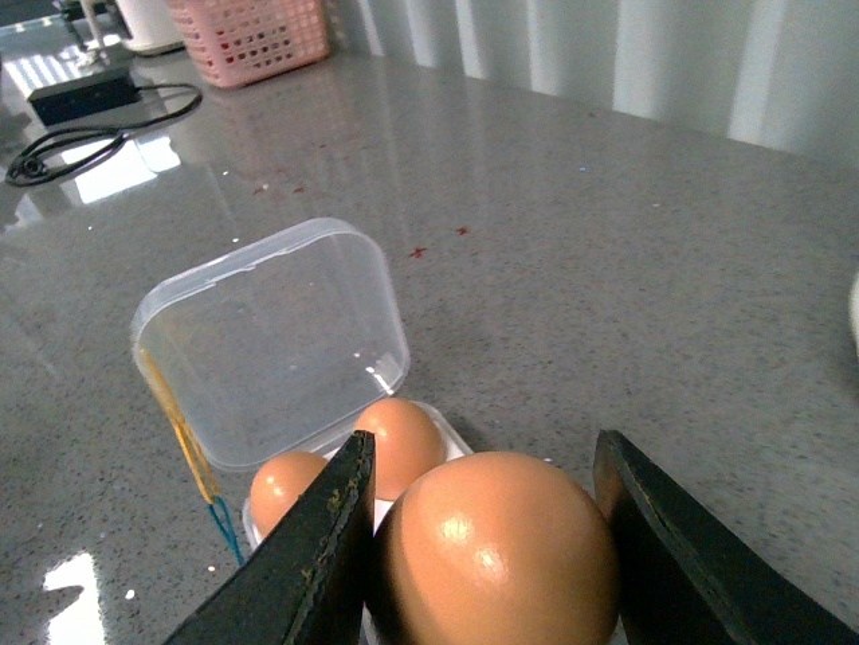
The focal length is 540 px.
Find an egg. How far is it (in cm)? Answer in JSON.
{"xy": [493, 550], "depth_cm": 7.4}
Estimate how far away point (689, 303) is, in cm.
34.7
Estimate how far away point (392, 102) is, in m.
0.800
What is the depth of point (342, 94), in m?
0.882
